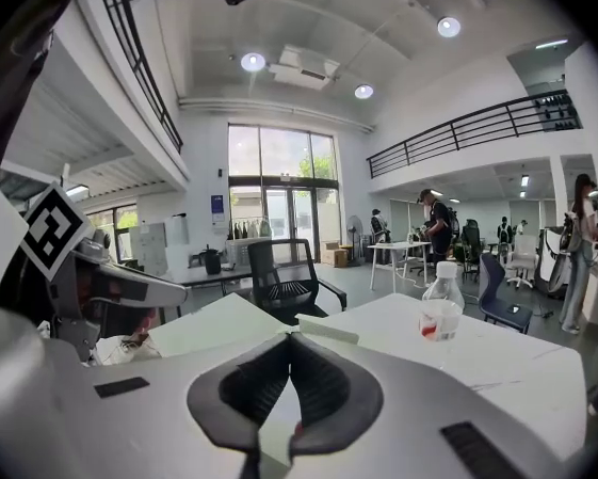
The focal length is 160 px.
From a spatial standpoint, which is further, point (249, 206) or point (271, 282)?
point (249, 206)

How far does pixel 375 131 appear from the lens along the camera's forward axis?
5.828 m

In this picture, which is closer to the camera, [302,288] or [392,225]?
[302,288]

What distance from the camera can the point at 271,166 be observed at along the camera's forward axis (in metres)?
5.033

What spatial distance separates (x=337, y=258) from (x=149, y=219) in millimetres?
5739

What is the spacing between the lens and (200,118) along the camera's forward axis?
3.932 meters

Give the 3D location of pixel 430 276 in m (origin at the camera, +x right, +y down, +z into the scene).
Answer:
(2.969, 0.785, 3.049)

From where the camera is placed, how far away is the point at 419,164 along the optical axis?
440.0 centimetres

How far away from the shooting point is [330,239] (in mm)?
5983

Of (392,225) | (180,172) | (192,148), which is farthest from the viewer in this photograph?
(392,225)

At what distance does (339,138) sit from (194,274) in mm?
6755

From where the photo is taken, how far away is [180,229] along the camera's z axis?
359.1cm

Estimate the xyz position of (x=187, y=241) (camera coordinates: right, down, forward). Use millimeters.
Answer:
(-3011, 17, 3794)

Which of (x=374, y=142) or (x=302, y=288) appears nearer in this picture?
(x=302, y=288)

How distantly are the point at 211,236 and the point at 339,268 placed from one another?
12.698 feet

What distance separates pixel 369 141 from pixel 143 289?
8.154 meters

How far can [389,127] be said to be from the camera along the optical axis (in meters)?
5.211

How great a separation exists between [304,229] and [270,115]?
4.148 metres

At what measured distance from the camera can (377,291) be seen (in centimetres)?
275.0

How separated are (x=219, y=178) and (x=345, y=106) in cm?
579.4

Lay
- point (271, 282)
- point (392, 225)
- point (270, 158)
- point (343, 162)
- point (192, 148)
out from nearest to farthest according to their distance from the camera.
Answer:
1. point (271, 282)
2. point (192, 148)
3. point (270, 158)
4. point (343, 162)
5. point (392, 225)

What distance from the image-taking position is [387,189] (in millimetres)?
5967

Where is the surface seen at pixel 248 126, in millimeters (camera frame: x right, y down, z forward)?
(-1608, -3802, 4689)
